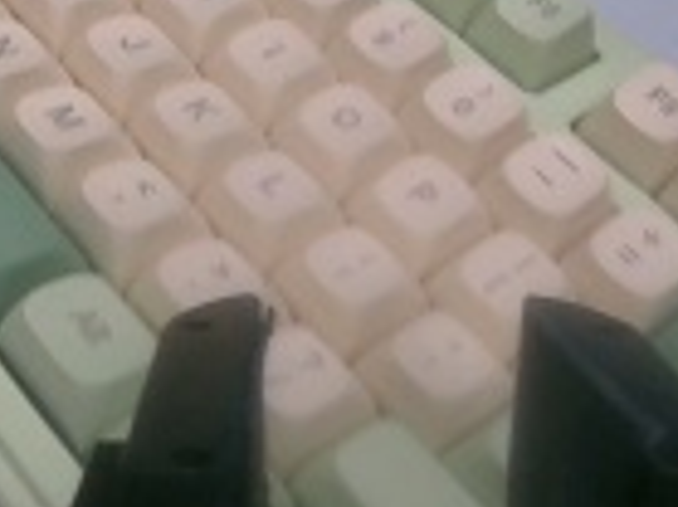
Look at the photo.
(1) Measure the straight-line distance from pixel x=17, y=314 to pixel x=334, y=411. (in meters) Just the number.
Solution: 0.045
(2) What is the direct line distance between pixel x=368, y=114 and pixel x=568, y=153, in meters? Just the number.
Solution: 0.033
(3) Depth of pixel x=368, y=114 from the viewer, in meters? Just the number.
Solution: 0.176
